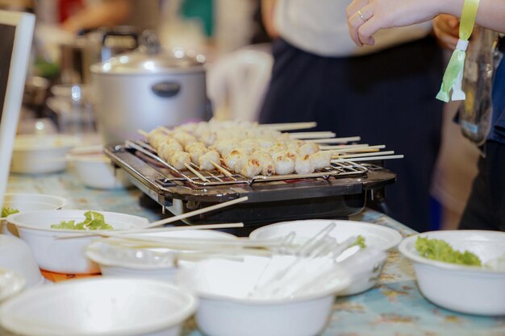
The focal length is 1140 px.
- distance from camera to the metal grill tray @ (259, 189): 144.5 cm
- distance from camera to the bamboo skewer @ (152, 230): 131.9 cm
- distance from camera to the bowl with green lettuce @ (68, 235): 134.3 cm
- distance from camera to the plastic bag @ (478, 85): 181.4 cm
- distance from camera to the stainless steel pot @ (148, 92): 207.2 cm
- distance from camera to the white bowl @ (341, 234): 141.3 cm
